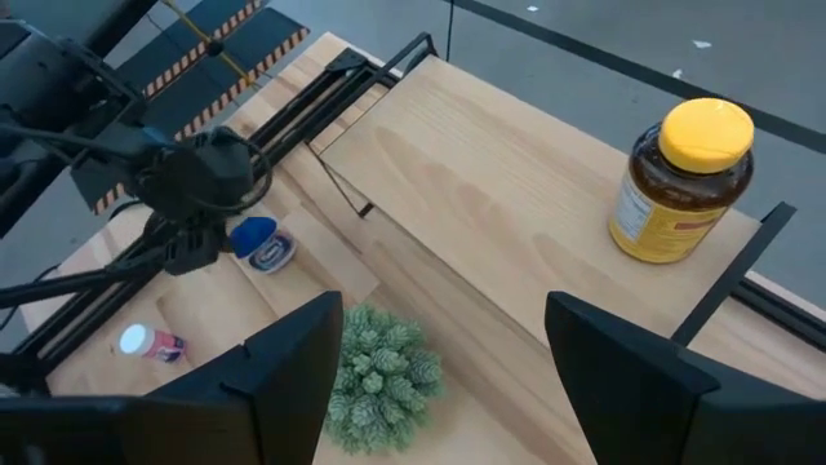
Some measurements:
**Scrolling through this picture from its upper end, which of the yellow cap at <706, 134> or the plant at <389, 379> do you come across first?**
the yellow cap

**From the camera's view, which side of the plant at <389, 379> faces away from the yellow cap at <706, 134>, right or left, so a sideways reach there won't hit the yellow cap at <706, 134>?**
left

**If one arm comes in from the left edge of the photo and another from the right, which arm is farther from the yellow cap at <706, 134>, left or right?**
left

